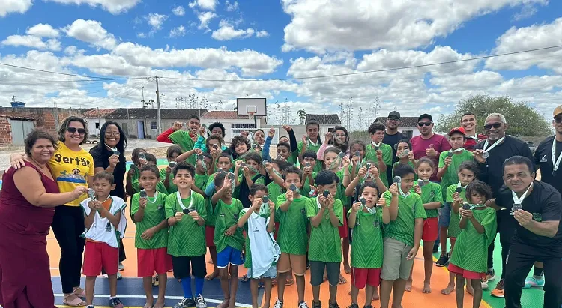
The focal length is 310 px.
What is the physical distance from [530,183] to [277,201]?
249cm

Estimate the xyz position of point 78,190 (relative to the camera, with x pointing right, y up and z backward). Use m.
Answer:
(-1.83, -0.33, -2.80)

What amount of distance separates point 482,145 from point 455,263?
1.79 metres

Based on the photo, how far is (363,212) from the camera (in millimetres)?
3305

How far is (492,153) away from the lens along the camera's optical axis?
404 cm

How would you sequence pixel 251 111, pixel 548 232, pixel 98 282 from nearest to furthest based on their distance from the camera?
pixel 548 232
pixel 98 282
pixel 251 111

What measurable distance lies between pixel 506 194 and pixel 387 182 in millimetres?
1887

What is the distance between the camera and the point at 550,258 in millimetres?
3002

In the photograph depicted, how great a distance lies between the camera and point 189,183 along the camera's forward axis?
3.57m

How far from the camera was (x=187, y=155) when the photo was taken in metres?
4.89

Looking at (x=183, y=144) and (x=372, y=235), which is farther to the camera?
(x=183, y=144)

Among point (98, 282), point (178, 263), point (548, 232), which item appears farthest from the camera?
point (98, 282)

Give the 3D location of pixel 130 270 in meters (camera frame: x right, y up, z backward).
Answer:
(-2.29, -1.77, -4.71)

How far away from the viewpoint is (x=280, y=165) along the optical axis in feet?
14.2

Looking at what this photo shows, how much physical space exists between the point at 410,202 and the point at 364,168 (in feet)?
1.97

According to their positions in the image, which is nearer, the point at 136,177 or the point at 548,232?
the point at 548,232

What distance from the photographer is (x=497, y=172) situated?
155 inches

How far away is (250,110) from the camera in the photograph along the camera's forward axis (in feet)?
98.0

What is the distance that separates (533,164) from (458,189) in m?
0.96

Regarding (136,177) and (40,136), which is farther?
(136,177)

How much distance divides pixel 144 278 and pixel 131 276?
1191mm

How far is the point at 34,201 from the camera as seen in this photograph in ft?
8.96

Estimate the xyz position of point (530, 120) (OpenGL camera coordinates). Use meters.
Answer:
(27.18, 3.67, -33.78)
